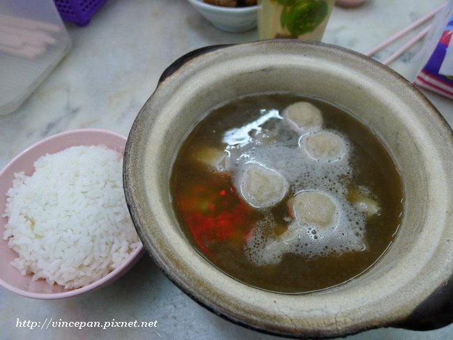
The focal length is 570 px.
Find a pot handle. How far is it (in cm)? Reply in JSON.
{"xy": [187, 59], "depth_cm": 39.9}
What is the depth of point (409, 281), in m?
0.320
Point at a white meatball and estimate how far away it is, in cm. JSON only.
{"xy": [262, 186], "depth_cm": 39.0}
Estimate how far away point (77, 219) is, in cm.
41.2
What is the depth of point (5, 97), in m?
0.513
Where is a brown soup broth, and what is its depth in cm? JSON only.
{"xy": [237, 219], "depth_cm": 38.5}
